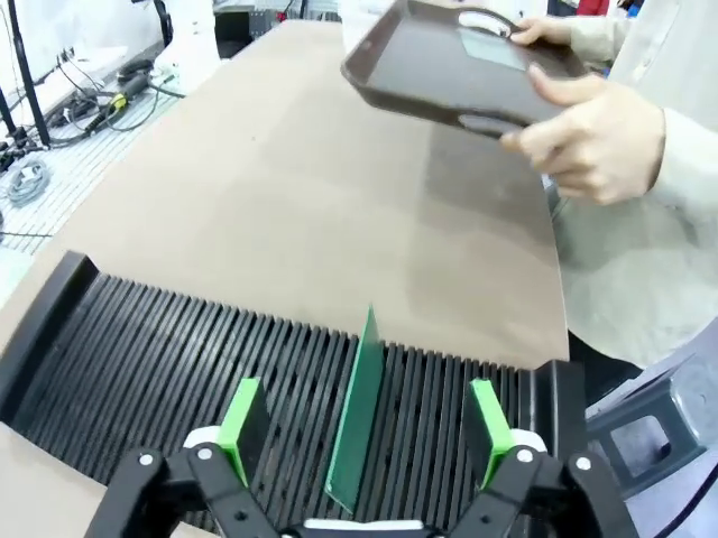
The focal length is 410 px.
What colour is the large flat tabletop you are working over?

Tan or light brown

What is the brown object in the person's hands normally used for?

Carrying or serving things

Could you estimate how far the thin green rectangular board near (x=360, y=370) is from the camera?

9 inches

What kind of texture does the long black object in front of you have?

Parallel ridges and slots

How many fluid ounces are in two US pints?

32 fluid ounces

